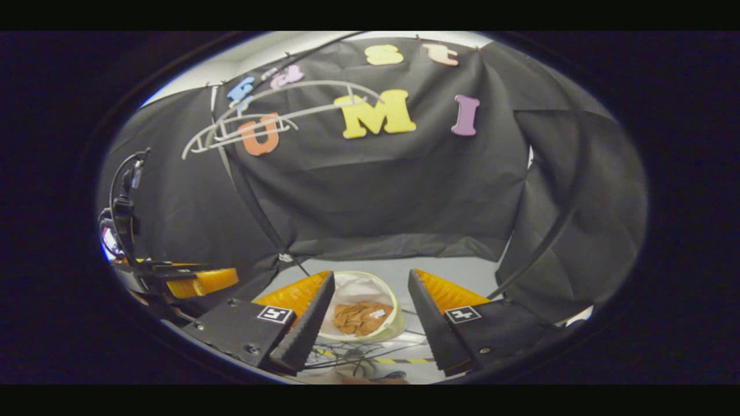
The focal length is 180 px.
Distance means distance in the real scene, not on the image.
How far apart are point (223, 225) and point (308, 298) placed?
3.729ft

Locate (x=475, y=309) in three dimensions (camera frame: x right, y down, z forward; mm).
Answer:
(60, 57, 72)

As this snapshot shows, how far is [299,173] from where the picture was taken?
0.891 m

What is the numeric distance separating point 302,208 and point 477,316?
110.6 cm

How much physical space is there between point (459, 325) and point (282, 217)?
1158 mm

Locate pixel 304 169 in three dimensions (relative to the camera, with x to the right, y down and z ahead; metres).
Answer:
(-0.363, -0.327, 0.873)

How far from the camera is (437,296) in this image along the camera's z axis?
0.349 feet

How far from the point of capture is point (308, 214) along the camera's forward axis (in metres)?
1.088

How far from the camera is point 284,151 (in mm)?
793

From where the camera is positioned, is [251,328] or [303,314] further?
[303,314]

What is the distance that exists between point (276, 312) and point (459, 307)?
0.356 ft

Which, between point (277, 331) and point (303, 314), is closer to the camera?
point (277, 331)

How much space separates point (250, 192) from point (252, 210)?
0.133 m

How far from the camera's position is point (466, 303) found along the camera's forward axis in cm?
8.8

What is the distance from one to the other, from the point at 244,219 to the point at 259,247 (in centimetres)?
27.7

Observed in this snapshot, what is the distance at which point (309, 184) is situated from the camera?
94.1 centimetres

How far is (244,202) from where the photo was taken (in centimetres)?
81.5

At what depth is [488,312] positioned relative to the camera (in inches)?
2.58

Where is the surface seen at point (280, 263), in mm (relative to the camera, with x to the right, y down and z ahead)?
(-683, 354, 1160)

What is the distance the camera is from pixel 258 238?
1.004 m
